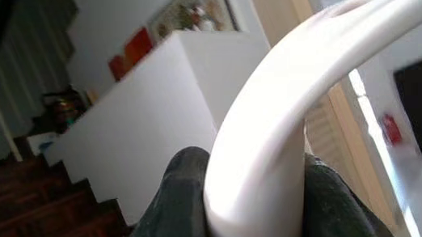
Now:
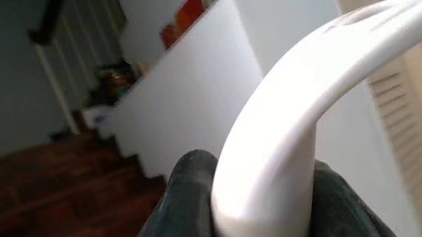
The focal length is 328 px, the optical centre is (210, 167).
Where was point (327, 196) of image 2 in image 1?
on the gripper
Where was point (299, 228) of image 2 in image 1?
on the gripper
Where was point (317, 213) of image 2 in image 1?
on the gripper
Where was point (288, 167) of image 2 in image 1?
moved
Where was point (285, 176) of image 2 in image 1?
moved
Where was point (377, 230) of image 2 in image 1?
on the gripper
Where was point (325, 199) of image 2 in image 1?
on the gripper
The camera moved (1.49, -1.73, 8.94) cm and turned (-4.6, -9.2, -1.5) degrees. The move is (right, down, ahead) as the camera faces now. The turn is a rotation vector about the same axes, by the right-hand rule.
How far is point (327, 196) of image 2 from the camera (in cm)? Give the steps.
Match in image 1: it moves with the camera, so can't triangulate
Depth ≈ 6.8 cm
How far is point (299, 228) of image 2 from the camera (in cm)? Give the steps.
Match in image 1: it moves with the camera, so can't triangulate
Depth ≈ 6.2 cm
